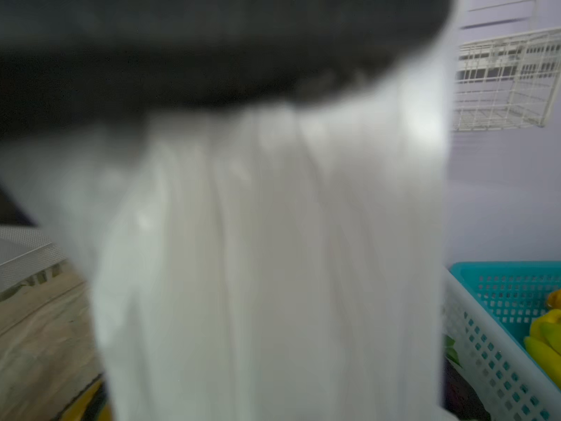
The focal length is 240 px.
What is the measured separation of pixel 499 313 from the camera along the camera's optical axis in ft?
1.324

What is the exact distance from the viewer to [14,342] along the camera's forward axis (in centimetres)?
19.0

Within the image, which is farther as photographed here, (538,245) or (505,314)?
(538,245)

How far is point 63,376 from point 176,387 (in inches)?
10.23

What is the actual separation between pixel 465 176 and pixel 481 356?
0.281 metres

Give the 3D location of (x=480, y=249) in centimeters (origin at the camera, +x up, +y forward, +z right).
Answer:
(-6.9, 47.9, 38.7)

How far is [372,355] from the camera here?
0.077 meters

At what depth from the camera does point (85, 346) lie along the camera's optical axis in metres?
0.239

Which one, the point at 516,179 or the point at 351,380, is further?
the point at 516,179

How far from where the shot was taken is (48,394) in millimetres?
209

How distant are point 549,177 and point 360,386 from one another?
0.529 meters

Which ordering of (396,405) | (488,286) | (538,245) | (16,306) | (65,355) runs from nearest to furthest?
(396,405), (16,306), (65,355), (488,286), (538,245)

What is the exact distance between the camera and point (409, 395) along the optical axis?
0.080 metres

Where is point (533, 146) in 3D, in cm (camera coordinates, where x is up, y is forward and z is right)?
(9.5, 38.9, 39.8)

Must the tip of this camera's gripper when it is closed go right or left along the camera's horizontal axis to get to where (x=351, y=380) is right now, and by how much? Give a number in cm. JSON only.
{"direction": "right", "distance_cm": 2.8}

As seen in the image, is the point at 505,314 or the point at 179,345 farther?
the point at 505,314

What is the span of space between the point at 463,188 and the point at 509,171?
0.065 meters

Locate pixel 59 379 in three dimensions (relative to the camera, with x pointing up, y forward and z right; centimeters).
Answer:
(-15.0, 21.8, -21.1)

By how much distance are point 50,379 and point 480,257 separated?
0.665 meters

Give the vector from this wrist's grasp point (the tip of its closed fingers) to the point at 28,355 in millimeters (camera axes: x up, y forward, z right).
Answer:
(-70, 102, -213)

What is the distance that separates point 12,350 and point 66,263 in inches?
2.77

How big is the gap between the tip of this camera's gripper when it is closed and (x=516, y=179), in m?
0.522

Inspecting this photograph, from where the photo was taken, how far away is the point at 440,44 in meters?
0.062

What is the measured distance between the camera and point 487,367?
292 millimetres

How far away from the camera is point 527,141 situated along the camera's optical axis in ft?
1.278

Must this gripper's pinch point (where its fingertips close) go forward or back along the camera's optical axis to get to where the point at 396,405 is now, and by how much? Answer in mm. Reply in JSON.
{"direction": "back", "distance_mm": 36}

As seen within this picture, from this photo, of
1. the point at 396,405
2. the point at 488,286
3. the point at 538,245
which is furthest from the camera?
the point at 538,245
